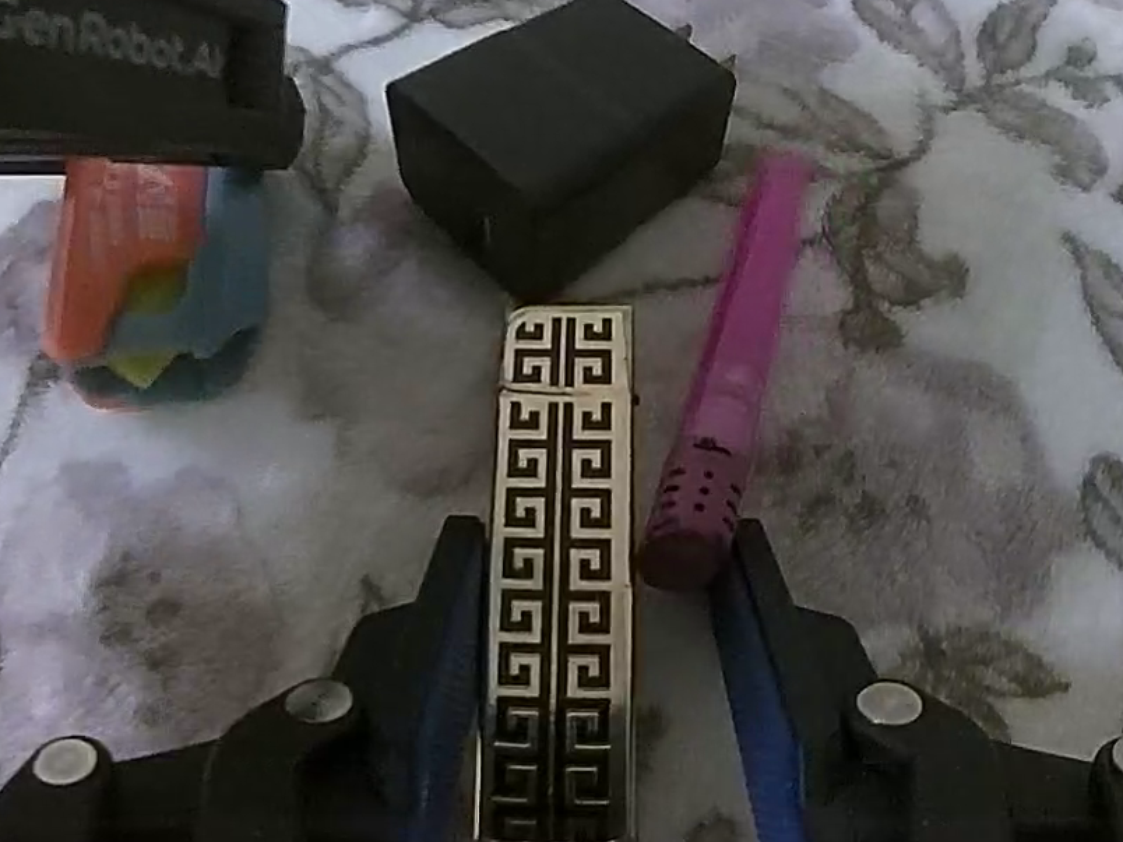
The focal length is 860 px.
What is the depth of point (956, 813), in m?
0.061
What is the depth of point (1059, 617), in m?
0.120
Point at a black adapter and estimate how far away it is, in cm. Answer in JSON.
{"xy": [564, 129], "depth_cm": 13.6}
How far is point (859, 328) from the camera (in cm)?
14.9
